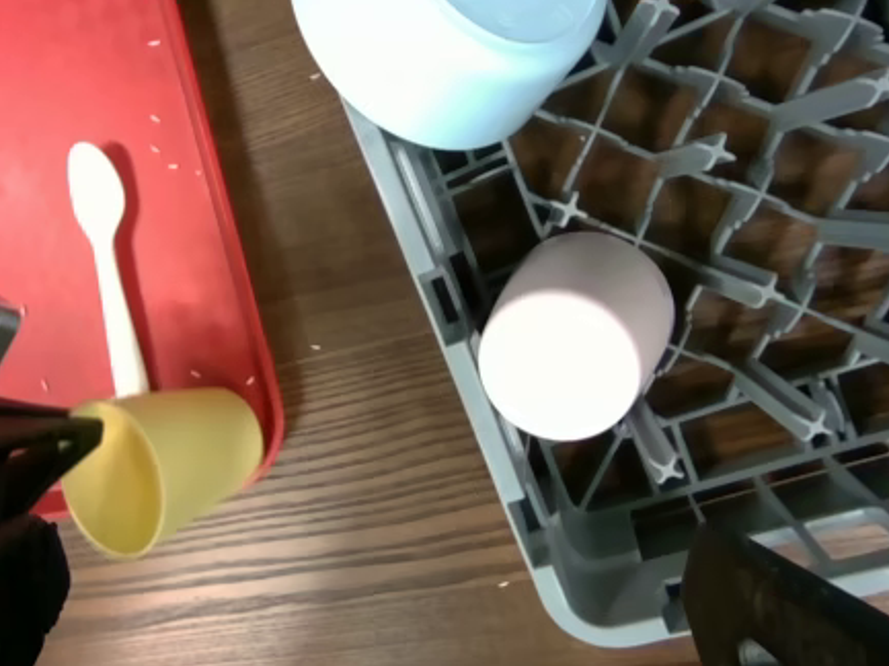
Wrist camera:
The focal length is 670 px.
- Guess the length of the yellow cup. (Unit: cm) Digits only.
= 10.0
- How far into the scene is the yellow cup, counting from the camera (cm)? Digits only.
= 30.0
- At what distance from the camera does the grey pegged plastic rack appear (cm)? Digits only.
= 28.7
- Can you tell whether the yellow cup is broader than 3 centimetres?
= Yes
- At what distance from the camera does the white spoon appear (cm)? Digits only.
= 37.2
